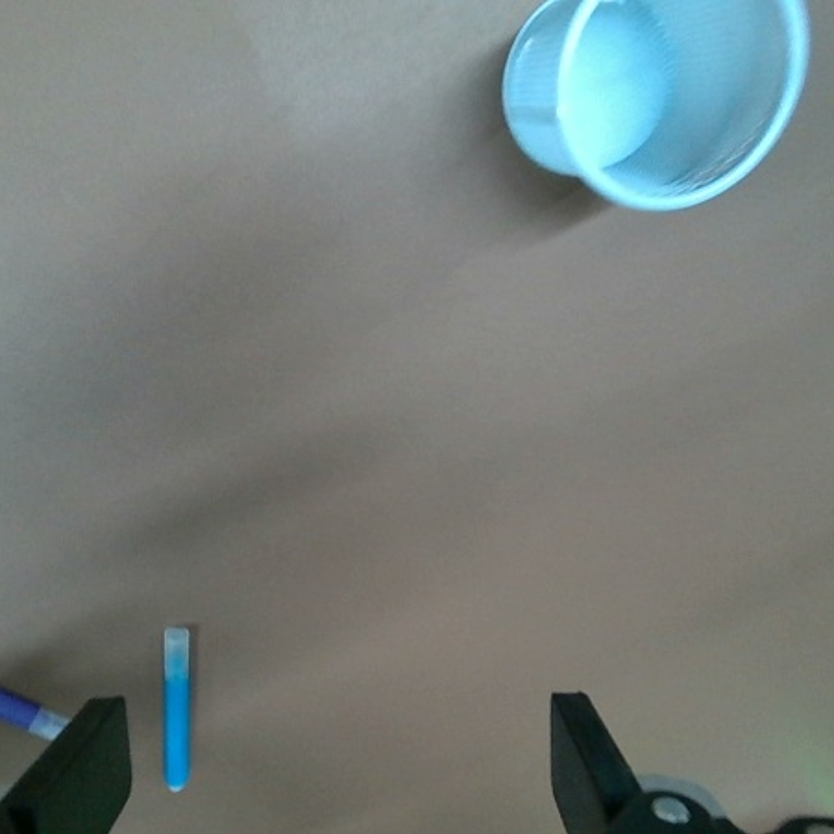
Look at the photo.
**If you edit the photo so the light blue cup seen at (655, 100) and the blue marker seen at (174, 637) trade places, would the blue marker seen at (174, 637) then be on the left or right of the light blue cup seen at (655, 100)?
[a] right [b] left**
a

**Which side of the light blue cup seen at (655, 100) needs a block so the blue marker seen at (174, 637) can't slide sideways into it, right or left, from the camera's view?
[a] right [b] left**
b

